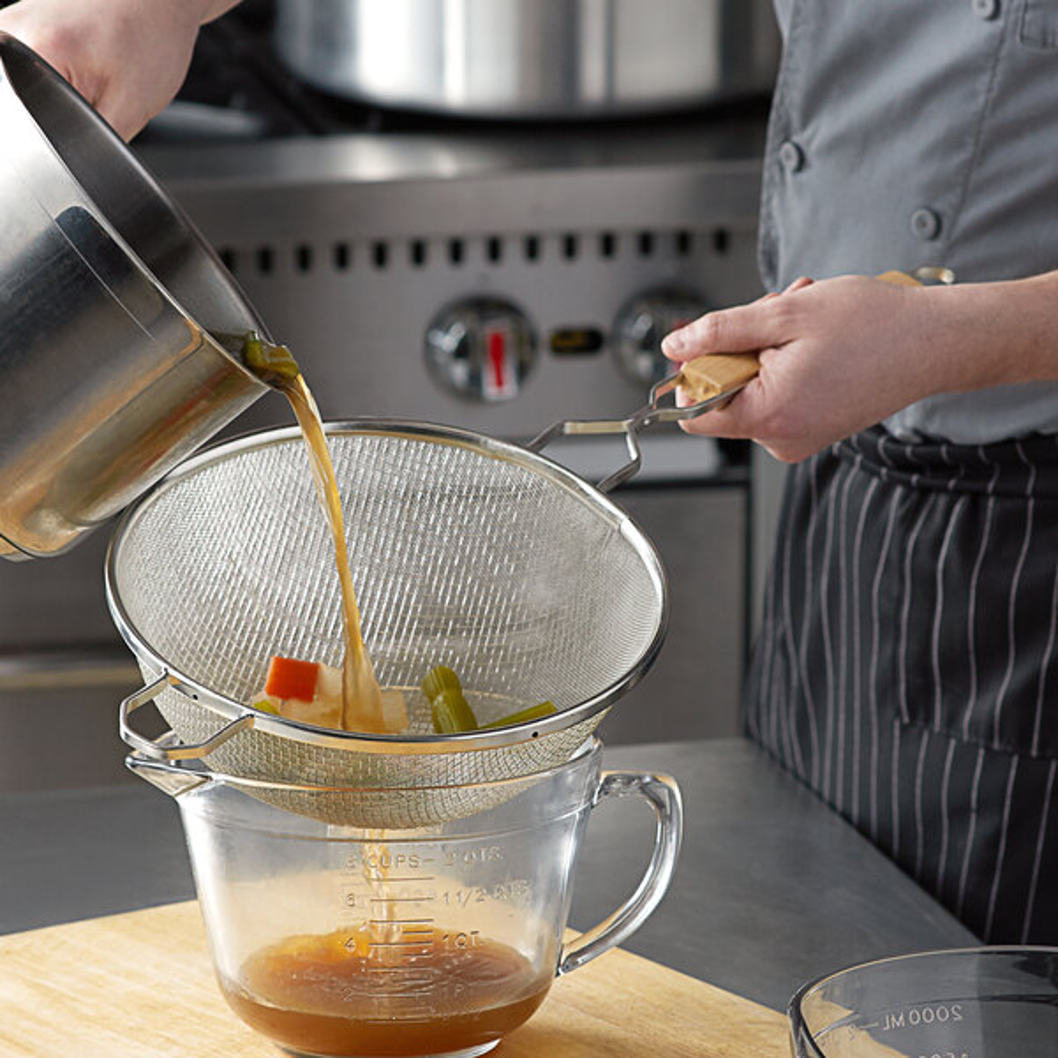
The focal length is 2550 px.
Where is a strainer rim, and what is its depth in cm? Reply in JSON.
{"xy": [401, 739], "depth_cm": 107.0}
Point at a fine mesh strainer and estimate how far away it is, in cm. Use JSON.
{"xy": [418, 596], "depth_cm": 134.1}
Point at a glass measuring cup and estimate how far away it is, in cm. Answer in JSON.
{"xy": [404, 905], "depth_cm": 111.4}
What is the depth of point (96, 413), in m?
1.104
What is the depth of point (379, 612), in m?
1.334
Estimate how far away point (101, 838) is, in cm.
133.8
